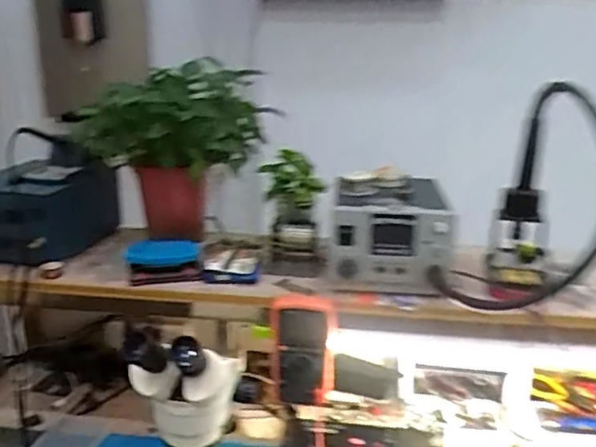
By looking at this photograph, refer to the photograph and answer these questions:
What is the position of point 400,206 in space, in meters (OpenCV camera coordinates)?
(0.152, -0.026, 0.892)

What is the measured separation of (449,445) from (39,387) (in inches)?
31.83

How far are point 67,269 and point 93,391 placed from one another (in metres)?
0.304

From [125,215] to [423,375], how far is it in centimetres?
69.8

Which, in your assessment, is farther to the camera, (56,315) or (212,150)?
(56,315)

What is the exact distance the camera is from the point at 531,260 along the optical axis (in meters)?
0.994

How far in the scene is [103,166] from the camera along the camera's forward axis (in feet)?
3.606

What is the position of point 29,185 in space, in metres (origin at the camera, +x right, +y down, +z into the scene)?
(-0.449, -0.064, 1.000)

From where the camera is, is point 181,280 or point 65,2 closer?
point 181,280

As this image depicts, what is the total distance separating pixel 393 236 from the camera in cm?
90.2

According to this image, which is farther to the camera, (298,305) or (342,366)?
(342,366)

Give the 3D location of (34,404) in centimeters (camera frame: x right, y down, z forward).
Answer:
(-52.4, 36.1, 119.2)

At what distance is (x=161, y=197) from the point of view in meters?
1.122

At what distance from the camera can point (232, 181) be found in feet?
3.982

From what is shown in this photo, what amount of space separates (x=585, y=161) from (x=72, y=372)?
3.431 feet

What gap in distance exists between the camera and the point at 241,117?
1.175 metres

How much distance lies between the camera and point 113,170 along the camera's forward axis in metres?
1.098

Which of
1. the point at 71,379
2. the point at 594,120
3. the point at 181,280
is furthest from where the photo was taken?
the point at 71,379

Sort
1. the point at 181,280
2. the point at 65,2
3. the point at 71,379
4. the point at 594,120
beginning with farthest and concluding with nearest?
the point at 65,2
the point at 71,379
the point at 181,280
the point at 594,120

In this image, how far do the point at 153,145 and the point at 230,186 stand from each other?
0.225 metres

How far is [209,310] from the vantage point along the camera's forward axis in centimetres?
97.4

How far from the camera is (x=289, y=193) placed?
1.115 m

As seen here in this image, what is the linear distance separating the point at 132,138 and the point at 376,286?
0.478 m
